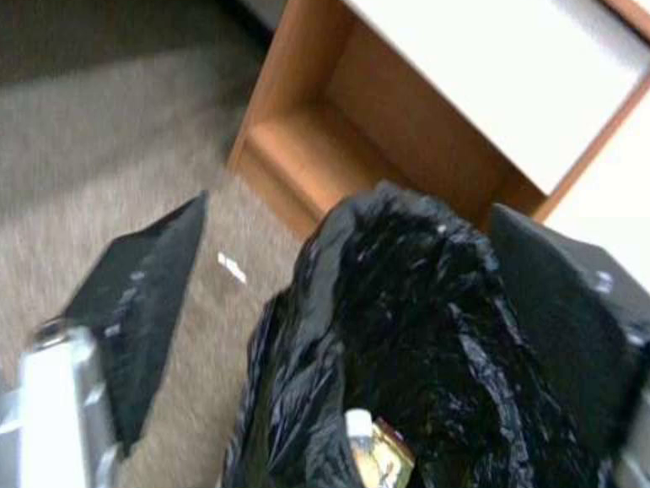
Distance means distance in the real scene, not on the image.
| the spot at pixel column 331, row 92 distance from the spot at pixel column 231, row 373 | 55.1 cm |
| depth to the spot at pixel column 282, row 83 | 65.0 cm |
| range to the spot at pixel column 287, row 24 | 56.0 cm |
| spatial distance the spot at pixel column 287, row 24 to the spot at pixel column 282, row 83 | 9.7 cm |
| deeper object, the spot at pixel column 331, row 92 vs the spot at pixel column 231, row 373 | the spot at pixel column 331, row 92 |
